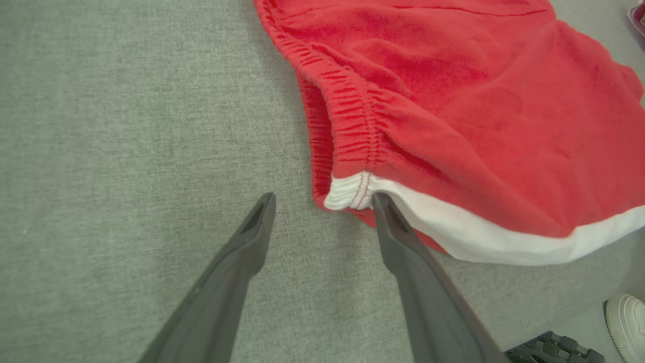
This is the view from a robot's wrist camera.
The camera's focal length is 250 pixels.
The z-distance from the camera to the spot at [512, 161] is 0.13 m.
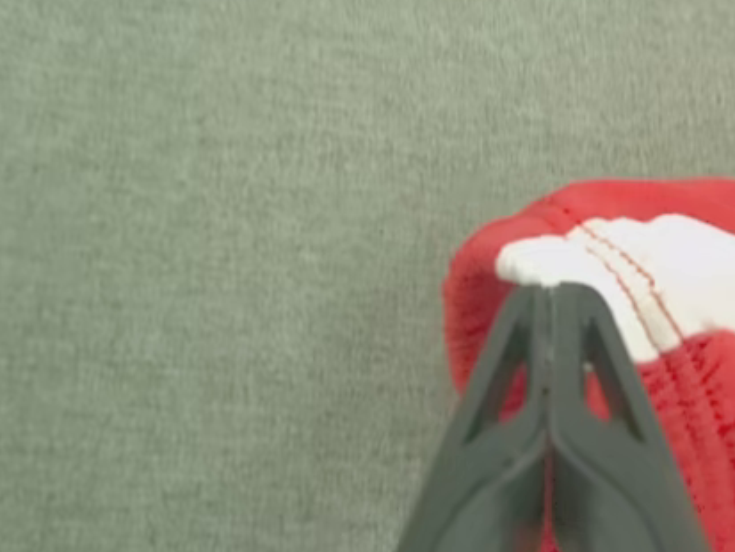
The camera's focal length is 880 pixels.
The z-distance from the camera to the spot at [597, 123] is 0.21 m.
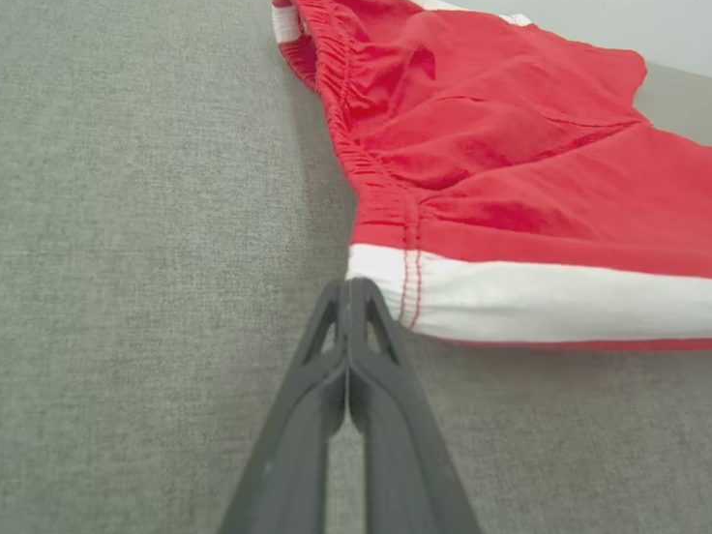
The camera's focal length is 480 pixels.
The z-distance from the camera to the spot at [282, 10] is 0.22 m.
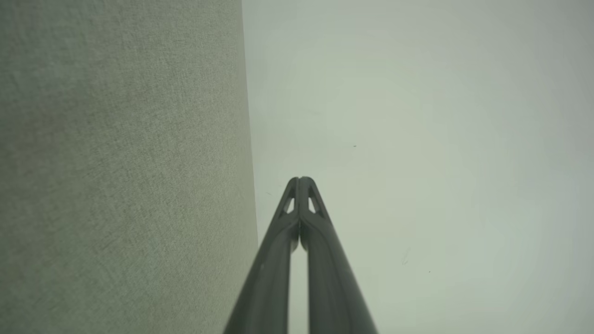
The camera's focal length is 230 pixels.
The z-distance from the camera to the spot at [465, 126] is 0.54 m.
